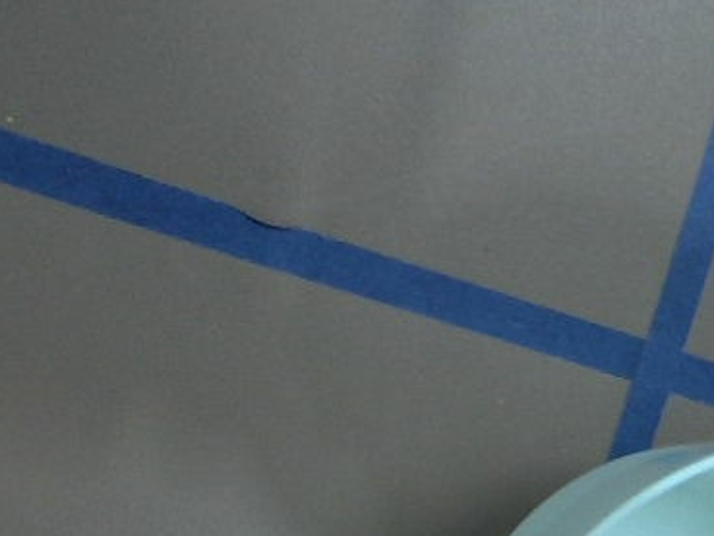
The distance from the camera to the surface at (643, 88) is 7.7 inches.
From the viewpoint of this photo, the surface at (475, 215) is 7.6 inches away.
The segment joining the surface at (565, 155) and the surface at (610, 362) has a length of 1.9 inches.
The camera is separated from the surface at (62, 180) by 7.1 inches.
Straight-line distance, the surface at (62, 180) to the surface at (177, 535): 3.0 inches.
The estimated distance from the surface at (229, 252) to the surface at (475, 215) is 2.1 inches.
